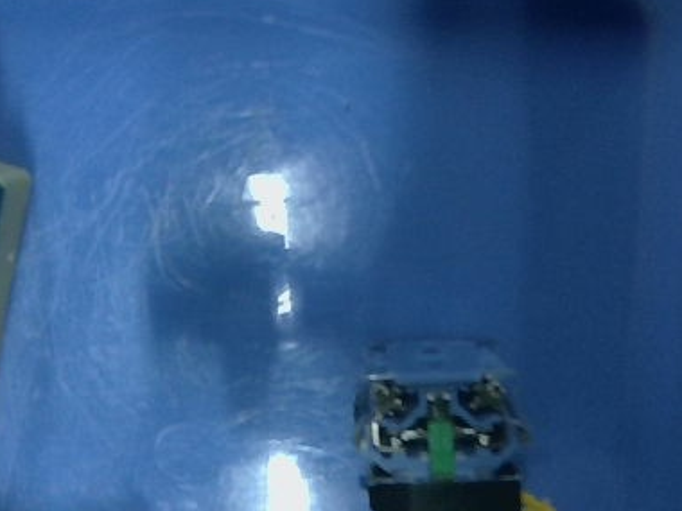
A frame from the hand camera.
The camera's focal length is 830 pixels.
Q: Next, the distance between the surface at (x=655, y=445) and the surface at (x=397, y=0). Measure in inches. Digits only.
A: 4.2
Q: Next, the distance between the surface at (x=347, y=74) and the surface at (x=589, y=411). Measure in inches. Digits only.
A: 3.4
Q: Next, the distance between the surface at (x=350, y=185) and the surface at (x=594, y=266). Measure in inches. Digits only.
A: 2.0
